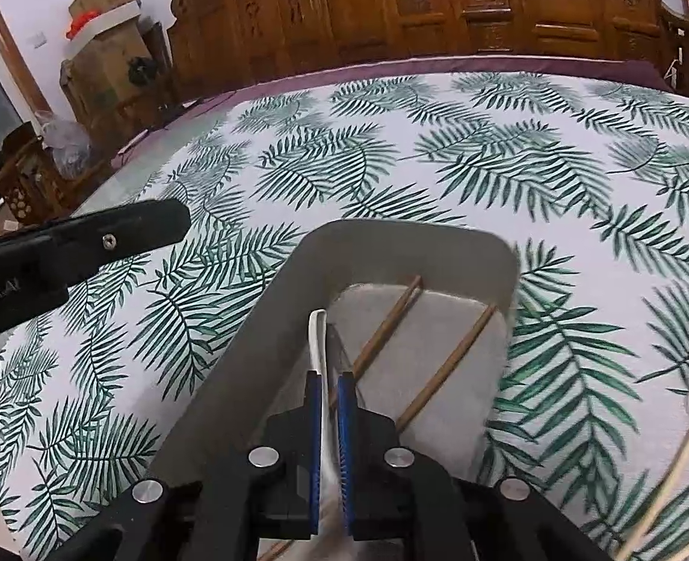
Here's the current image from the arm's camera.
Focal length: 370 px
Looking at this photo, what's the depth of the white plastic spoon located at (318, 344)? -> roughly 21.5 cm
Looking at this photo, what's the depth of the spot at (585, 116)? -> roughly 33.6 cm
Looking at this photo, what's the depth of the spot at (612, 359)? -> roughly 16.0 cm
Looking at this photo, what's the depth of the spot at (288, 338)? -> roughly 21.2 cm
